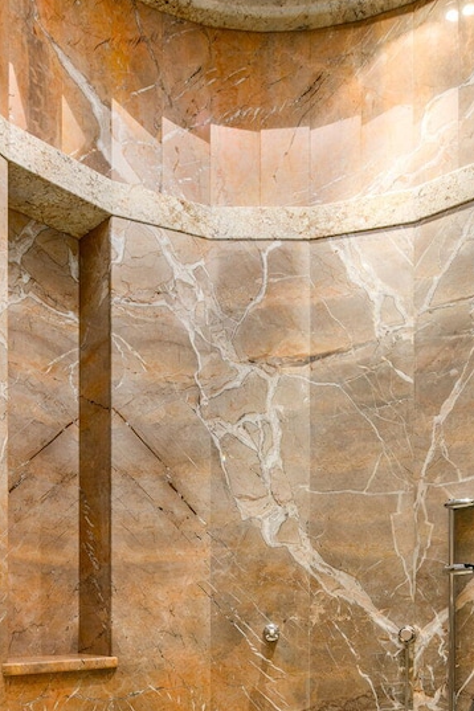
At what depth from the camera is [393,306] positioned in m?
2.44

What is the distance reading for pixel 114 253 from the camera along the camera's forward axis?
7.97ft

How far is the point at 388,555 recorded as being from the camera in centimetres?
230

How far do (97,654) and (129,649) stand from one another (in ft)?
0.33

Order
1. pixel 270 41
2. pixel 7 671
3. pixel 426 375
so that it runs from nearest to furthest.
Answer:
pixel 7 671 → pixel 426 375 → pixel 270 41

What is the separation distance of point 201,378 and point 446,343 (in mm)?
785

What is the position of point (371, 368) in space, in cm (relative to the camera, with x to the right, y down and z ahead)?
(43, 5, 244)

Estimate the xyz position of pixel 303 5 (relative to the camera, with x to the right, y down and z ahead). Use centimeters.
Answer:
(23, -117, 269)

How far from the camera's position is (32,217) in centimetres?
245

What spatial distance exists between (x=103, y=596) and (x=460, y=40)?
2.04 m

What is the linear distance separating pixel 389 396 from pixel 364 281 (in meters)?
0.39

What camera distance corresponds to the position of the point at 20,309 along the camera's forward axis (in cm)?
239

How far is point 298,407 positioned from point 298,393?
4 cm

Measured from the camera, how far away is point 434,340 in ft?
7.69

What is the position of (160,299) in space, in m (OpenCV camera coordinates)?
(-0.25, -0.18, 2.49)

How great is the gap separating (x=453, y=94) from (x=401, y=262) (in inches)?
20.9

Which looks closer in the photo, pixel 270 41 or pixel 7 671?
pixel 7 671

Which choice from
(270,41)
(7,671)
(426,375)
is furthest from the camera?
(270,41)

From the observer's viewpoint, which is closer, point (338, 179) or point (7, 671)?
point (7, 671)

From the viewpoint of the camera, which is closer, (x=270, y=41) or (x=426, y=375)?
(x=426, y=375)

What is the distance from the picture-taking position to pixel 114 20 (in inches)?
101

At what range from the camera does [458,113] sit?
2414 mm

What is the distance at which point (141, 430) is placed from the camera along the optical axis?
238 cm
